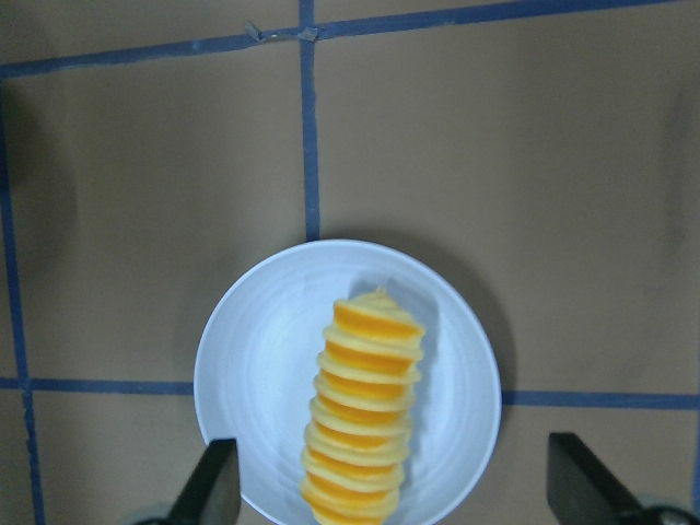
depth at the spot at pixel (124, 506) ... 40 cm.
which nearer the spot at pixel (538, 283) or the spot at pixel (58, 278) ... The spot at pixel (538, 283).
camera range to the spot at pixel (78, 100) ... 37 cm.
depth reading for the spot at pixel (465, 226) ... 32 cm.
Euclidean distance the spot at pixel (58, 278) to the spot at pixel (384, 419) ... 27 cm.
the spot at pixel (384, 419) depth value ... 31 cm.
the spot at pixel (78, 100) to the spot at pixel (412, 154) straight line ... 24 cm.
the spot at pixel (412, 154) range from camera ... 33 cm.
